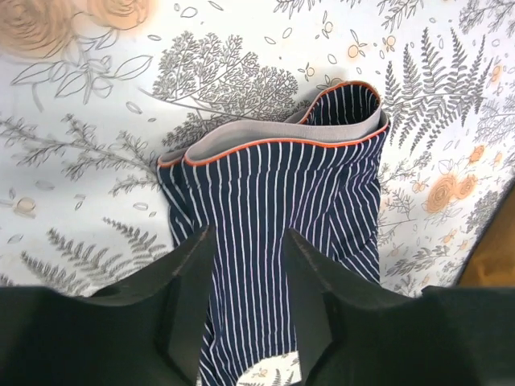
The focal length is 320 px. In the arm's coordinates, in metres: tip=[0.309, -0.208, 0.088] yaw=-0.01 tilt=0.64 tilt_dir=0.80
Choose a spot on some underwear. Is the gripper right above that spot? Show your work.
Underwear: at (258, 180)
Spot straight below the gripper: (210, 195)
Offset right in the image ≈ 0.030 m
Offset up in the image ≈ 0.005 m
Image right, in the arm's axes = (cos(yaw), sin(yaw)) = (cos(-0.01), sin(-0.01)) = (1.000, -0.010)
Image up, in the arm's axes = (-sin(yaw), cos(yaw)) = (0.010, 1.000)
Move = offset right × image right + offset up × image up = 0.030 × (1.000, -0.010) + 0.005 × (0.010, 1.000) = (0.030, 0.005) m
Goal = tip + move = (0.309, -0.208) + (0.030, 0.005) = (0.339, -0.203) m
Distance to move = √(0.030² + 0.005²) = 0.030 m
Lined up (within 0.02 m)? 0.030 ≥ 0.02, so no
